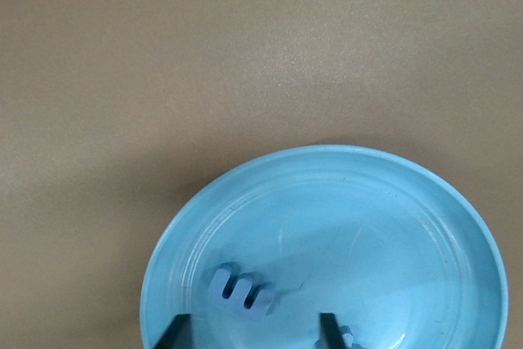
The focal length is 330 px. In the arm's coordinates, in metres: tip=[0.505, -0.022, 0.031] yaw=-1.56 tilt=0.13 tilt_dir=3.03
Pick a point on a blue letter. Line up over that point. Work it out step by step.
Blue letter: at (243, 292)
Spot straight below the gripper: (258, 300)
Error right in the image ≈ -0.009 m
Error up in the image ≈ 0.004 m
Image right, in the arm's axes = (cos(yaw), sin(yaw)) = (cos(-1.56), sin(-1.56)) = (0.011, -1.000)
Image up, in the arm's axes = (-sin(yaw), cos(yaw)) = (1.000, 0.011)
Move = error right · image right + error up · image up = -0.009 · (0.011, -1.000) + 0.004 · (1.000, 0.011) = (0.004, 0.009) m
New position = tip + move = (0.505, -0.022) + (0.004, 0.009) = (0.509, -0.013) m
Distance to move = √(0.004² + 0.009²) = 0.010 m
Lined up already (within 0.02 m)? 0.010 < 0.02, so yes
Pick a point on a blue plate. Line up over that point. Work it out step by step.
Blue plate: at (446, 215)
Spot straight below the gripper: (258, 300)
Error right in the image ≈ 0.101 m
Error up in the image ≈ 0.050 m
Image right, in the arm's axes = (cos(yaw), sin(yaw)) = (cos(-1.56), sin(-1.56)) = (0.011, -1.000)
Image up, in the arm's axes = (-sin(yaw), cos(yaw)) = (1.000, 0.011)
Move = error right · image right + error up · image up = 0.101 · (0.011, -1.000) + 0.050 · (1.000, 0.011) = (0.051, -0.100) m
New position = tip + move = (0.505, -0.022) + (0.051, -0.100) = (0.556, -0.122) m
Distance to move = √(0.051² + (-0.100)²) = 0.112 m
Lined up already (within 0.02 m)? 0.112 ≥ 0.02, so no
